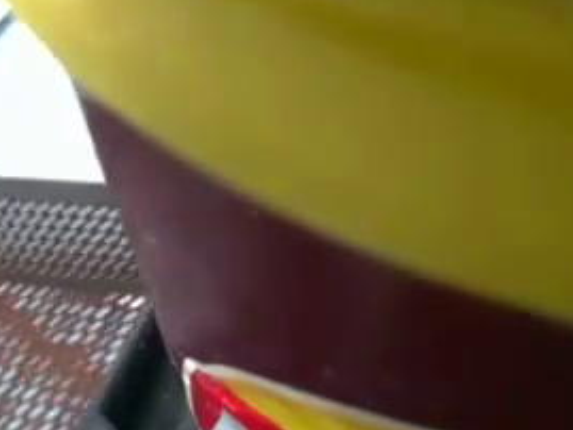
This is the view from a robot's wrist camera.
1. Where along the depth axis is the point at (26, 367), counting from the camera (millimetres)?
~454 millimetres
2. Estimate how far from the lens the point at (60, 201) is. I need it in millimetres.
~462 millimetres
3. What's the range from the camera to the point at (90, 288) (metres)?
~0.478 metres
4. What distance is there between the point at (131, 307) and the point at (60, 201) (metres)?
~0.081 metres
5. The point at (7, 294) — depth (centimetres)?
~48.7 centimetres
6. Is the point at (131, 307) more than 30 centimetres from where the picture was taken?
yes
